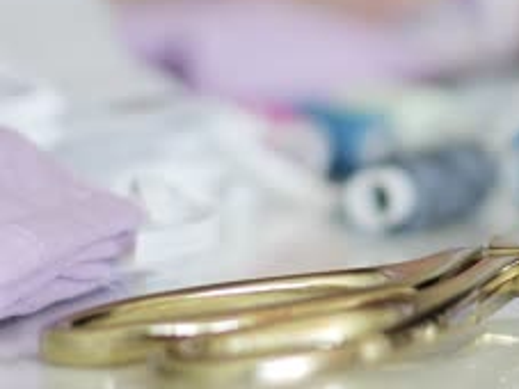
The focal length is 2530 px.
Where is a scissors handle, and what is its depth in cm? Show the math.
Pixel: (238, 310)
Edge pixels: (42, 346), (476, 259)
Span in the image = √((476 - 42)² + (346 - 259)²) = 443 px
Real span ≈ 10.2 cm
Depth = focal length · real span / span in the image = 2530 · 10.2 / 443 = 58.3 cm
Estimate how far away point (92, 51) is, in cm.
83.3
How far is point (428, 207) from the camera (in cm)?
76.8
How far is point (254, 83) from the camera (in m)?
0.98
